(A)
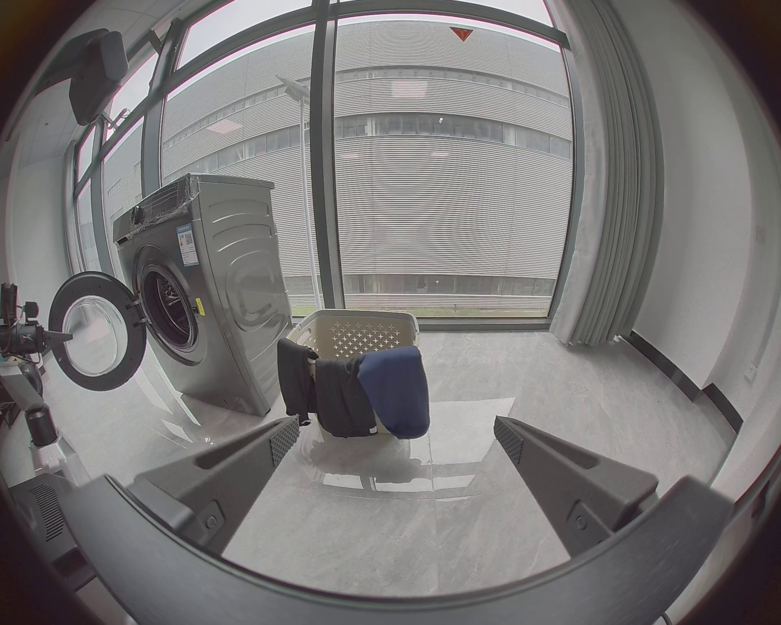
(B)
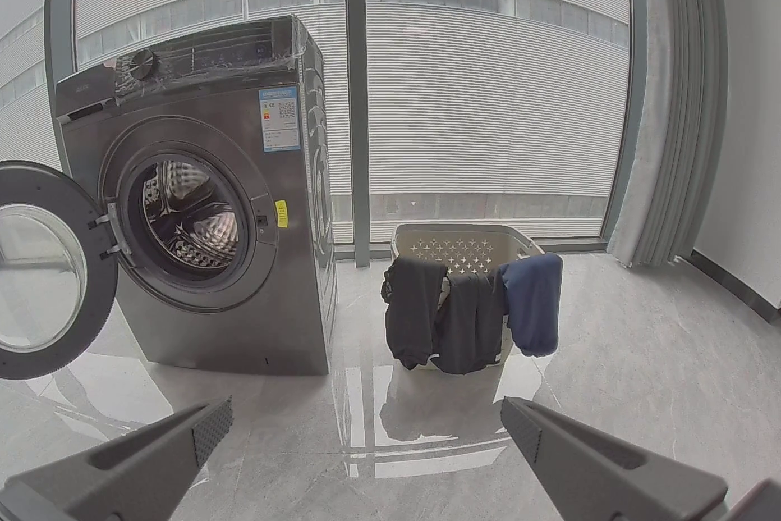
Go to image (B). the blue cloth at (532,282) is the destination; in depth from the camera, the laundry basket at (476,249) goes closer
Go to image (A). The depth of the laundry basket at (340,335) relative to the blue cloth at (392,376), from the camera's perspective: farther.
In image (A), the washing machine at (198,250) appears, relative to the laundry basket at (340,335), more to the left.
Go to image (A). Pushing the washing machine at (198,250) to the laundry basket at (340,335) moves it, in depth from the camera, farther
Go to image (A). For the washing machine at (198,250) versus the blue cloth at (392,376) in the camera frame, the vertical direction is up.
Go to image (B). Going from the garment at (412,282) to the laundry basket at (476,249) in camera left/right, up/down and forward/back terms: 250 millimetres to the right, 74 millimetres up and 248 millimetres forward.
